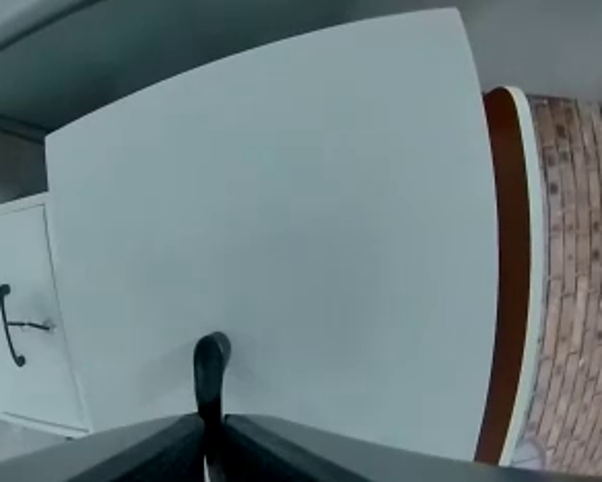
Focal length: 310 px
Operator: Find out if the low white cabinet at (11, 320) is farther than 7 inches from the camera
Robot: yes
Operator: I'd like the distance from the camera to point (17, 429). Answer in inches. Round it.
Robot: roughly 16 inches
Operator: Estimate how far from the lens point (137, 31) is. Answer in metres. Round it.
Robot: roughly 0.36 metres
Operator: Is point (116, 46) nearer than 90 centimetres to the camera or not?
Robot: yes
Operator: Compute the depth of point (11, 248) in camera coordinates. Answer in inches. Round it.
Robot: roughly 12 inches
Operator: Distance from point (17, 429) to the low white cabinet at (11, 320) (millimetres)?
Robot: roughly 341 millimetres
